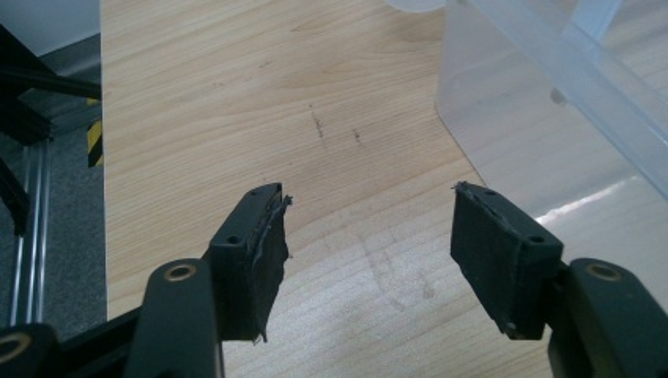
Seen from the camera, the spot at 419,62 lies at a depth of 23.6 centimeters.
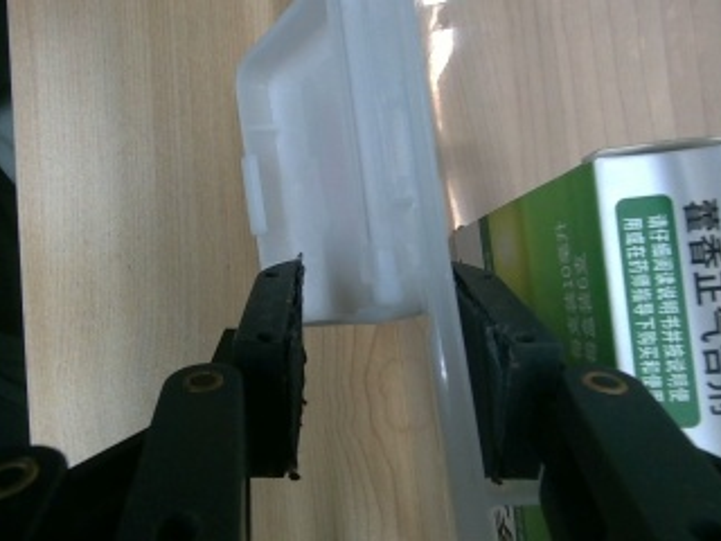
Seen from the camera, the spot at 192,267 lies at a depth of 17.1 centimeters.
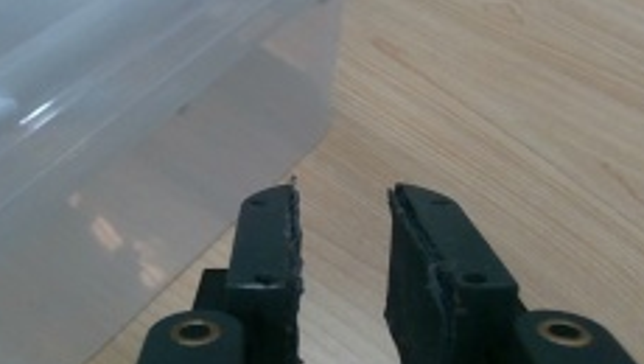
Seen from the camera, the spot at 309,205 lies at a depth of 24.4 centimeters.
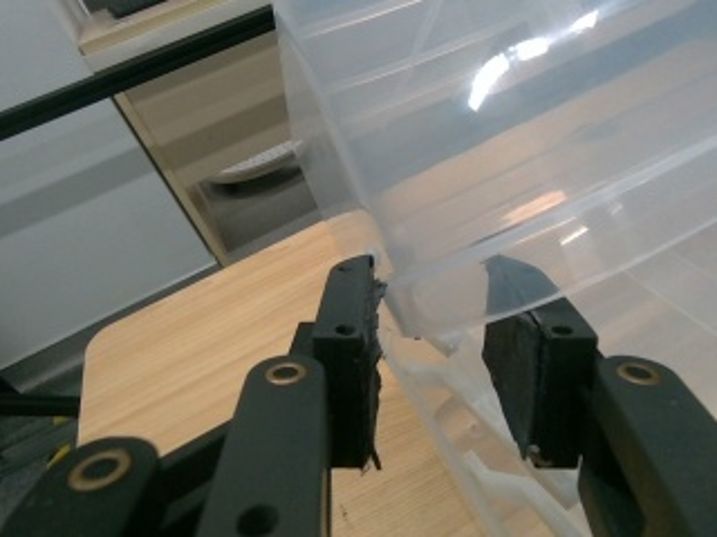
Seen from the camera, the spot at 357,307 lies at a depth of 8.5 centimeters.
